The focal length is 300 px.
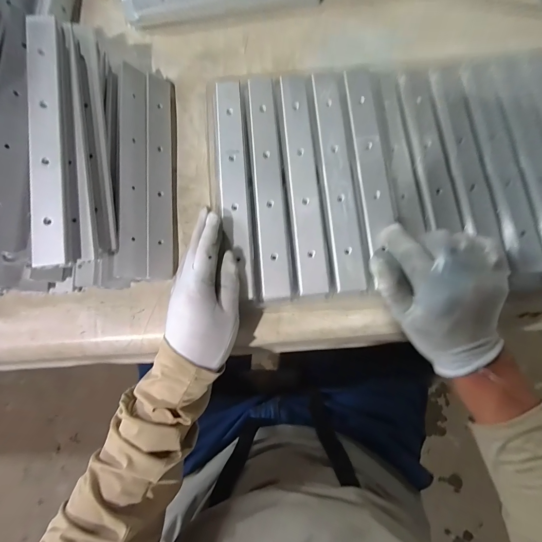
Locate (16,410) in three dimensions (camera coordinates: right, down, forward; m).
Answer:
(-0.813, 0.446, 0.960)

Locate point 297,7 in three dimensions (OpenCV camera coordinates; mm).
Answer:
(35, -353, 402)

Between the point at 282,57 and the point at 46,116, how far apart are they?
0.29 m

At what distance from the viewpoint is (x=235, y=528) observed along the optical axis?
0.985 ft

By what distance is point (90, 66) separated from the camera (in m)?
0.32

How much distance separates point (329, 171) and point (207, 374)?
0.811ft

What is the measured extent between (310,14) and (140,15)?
22.1cm

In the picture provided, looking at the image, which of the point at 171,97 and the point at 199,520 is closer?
the point at 199,520

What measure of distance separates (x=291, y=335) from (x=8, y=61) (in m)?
0.39

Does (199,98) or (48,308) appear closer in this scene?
(48,308)

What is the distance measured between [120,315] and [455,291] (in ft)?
1.13

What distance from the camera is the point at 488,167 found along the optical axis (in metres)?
0.34

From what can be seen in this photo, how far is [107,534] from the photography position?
249 mm

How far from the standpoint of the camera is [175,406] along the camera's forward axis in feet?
0.89

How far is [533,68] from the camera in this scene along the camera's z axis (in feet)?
1.17

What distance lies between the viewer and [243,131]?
347 millimetres

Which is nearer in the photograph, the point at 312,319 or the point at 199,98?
the point at 312,319

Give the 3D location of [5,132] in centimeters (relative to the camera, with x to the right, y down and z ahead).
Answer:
(-24.1, -12.5, 27.2)

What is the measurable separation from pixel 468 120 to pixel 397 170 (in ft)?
0.34

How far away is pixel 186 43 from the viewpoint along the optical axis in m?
0.40

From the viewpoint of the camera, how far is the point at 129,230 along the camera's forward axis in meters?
0.32
